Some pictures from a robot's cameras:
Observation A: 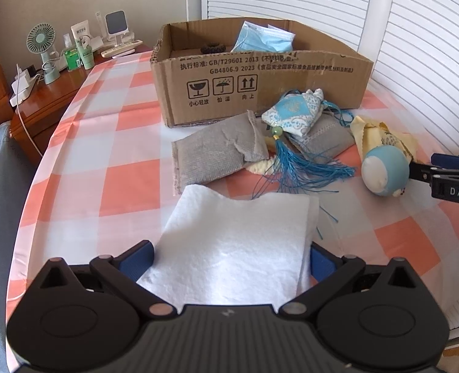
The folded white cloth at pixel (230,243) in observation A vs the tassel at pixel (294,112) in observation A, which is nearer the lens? The folded white cloth is nearer the lens.
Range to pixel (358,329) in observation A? 45 millimeters.
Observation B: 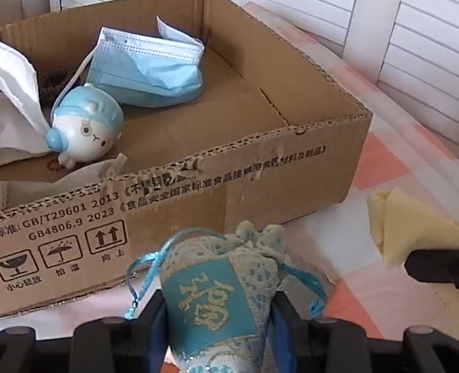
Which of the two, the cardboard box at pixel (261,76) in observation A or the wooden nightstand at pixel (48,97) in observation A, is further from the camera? The wooden nightstand, it's more distant.
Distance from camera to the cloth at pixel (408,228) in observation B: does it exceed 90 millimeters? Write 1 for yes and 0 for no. 1
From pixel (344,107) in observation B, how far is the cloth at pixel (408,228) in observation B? About 100 millimeters.
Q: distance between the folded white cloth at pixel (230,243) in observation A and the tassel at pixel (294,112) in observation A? About 132 millimeters apart.
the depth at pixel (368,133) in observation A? Close to 213 millimeters.
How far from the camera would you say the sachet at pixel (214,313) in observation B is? Maybe 124 millimeters.
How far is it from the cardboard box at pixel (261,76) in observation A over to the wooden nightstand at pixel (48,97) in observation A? My estimate is 586 millimeters.
